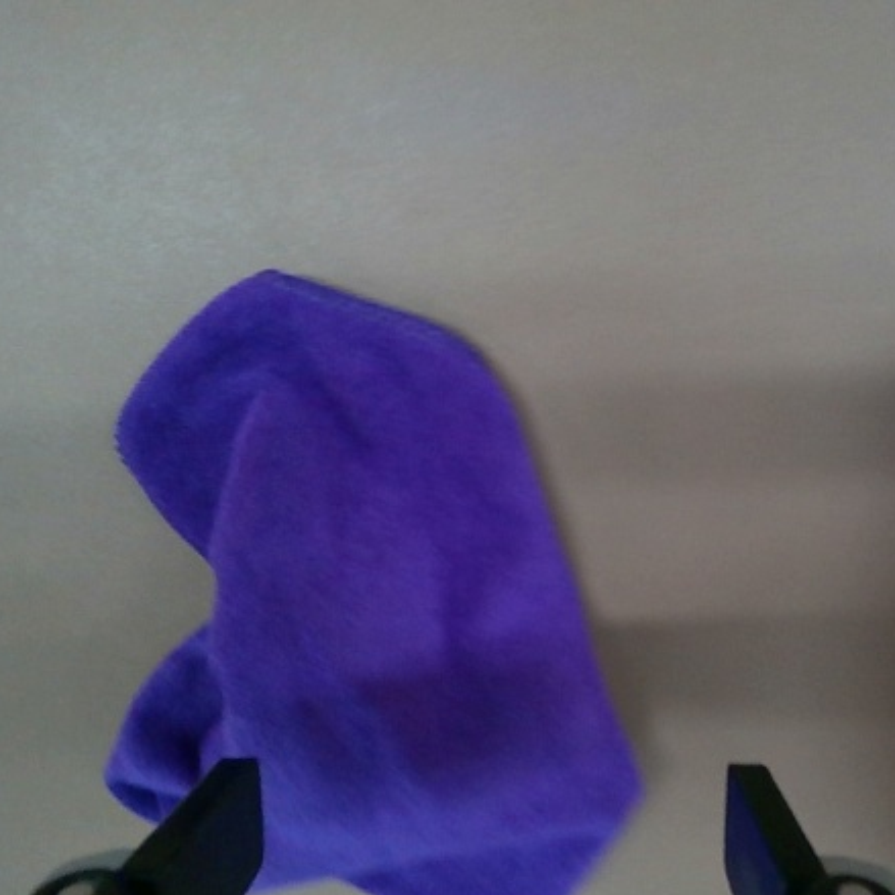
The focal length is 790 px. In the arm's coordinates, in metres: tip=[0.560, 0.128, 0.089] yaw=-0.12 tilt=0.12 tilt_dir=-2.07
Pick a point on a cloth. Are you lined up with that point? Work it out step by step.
Cloth: at (392, 653)
Going straight down, the gripper lands at: (524, 644)
Offset right in the picture ≈ -0.036 m
Offset up in the picture ≈ 0.004 m
Picture right, in the arm's axes = (cos(yaw), sin(yaw)) = (cos(-0.12), sin(-0.12)) = (0.993, -0.120)
Picture up, in the arm's axes = (-sin(yaw), cos(yaw)) = (0.120, 0.993)
Move = offset right * picture right + offset up * picture up = -0.036 * (0.993, -0.120) + 0.004 * (0.120, 0.993) = (-0.035, 0.008) m
Target = tip + move = (0.560, 0.128) + (-0.035, 0.008) = (0.525, 0.136) m
Length of the move = sqrt((-0.035)^2 + 0.008^2) = 0.036 m
Lined up (within 0.02 m)? 0.036 >= 0.02, so no
